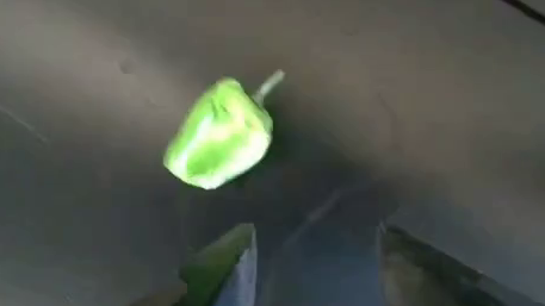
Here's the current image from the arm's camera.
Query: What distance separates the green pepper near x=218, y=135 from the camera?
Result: roughly 11.9 cm
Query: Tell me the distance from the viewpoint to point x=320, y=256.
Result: roughly 13.7 cm
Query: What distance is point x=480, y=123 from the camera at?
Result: roughly 13.3 cm
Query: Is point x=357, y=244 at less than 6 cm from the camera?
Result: no
